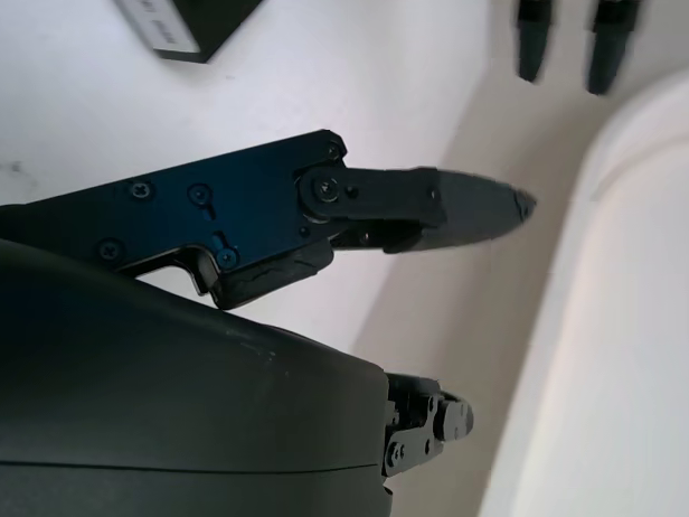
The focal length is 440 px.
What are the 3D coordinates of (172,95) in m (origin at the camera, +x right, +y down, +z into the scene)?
(-0.113, -0.107, 0.290)

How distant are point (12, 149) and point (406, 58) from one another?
0.498 m

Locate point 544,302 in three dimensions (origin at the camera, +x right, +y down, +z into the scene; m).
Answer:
(0.363, 0.080, 0.786)

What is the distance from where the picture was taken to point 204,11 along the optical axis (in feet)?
0.791

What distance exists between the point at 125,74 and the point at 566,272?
77.3 cm

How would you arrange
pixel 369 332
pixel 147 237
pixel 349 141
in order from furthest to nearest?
pixel 369 332 → pixel 349 141 → pixel 147 237

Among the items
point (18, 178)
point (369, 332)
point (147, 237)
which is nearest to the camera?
point (147, 237)

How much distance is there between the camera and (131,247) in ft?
0.240

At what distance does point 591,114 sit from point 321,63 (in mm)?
890

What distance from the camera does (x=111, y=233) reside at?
2.83 inches

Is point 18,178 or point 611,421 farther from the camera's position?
point 611,421

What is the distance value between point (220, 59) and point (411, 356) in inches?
30.96

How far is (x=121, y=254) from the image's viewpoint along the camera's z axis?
7.2 cm

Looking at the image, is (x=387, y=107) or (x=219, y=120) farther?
(x=387, y=107)

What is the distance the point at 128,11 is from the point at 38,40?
5.0cm

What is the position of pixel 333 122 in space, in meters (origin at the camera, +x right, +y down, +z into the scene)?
(-0.011, -0.147, 0.476)

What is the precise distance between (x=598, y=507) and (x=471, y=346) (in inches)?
14.32

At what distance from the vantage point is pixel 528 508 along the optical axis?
0.807 meters

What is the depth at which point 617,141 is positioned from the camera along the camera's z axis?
0.891 meters

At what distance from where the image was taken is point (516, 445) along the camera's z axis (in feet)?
2.330

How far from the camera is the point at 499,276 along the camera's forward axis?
1.000 m

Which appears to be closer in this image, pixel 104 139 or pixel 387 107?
pixel 104 139

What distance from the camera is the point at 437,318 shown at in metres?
1.003
